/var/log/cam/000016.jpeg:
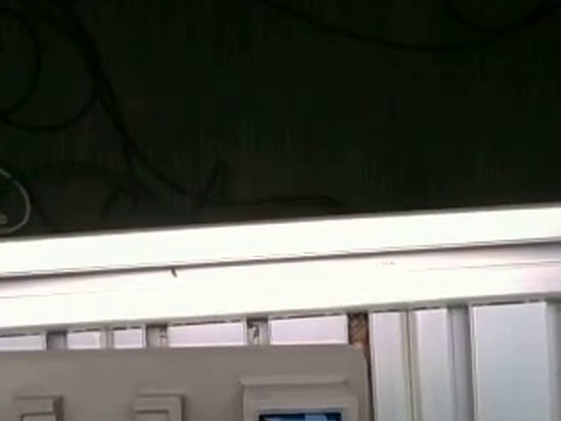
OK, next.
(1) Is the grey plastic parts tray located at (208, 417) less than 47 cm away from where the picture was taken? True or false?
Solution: True
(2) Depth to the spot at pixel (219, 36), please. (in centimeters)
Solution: Its depth is about 114.0 cm.
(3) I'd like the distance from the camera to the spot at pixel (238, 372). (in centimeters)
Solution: The camera is 26.3 cm from the spot at pixel (238, 372).
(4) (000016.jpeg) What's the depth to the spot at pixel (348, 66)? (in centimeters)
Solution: The camera is 114.5 cm from the spot at pixel (348, 66).
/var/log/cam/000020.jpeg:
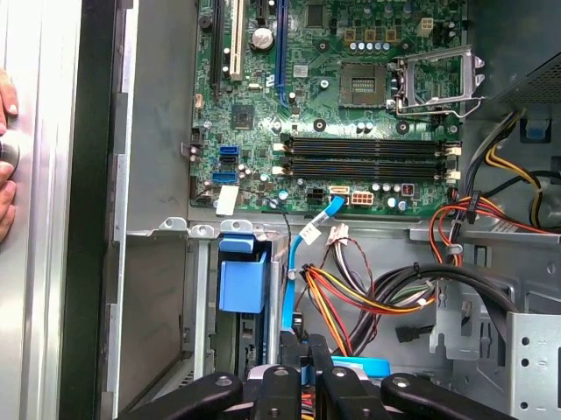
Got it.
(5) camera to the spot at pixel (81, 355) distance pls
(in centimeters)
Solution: 16.7 cm from the camera.
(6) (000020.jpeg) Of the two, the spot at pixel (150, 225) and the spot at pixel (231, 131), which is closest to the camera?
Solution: It's the spot at pixel (150, 225).
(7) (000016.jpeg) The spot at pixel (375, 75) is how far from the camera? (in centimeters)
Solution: About 114.6 cm.
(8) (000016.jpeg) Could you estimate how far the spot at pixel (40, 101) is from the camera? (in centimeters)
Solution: Maybe 112.1 cm.
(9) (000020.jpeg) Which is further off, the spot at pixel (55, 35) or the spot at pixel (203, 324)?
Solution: the spot at pixel (55, 35)
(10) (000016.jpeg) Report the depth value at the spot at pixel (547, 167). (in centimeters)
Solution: Somewhere near 114.7 cm.
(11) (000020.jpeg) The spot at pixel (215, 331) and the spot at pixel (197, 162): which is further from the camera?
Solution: I think the spot at pixel (197, 162).
